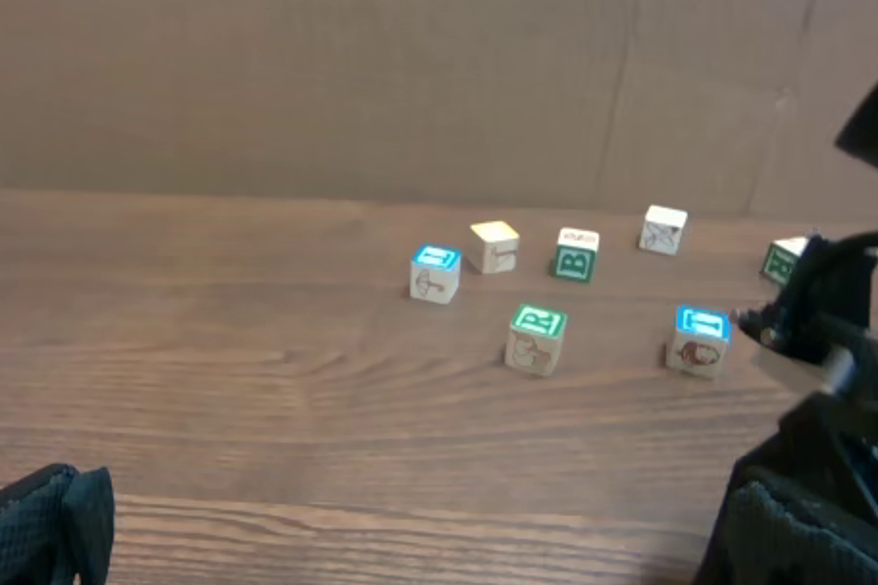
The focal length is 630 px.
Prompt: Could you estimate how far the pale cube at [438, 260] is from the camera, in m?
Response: 0.452

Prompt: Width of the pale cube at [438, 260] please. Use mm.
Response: 36

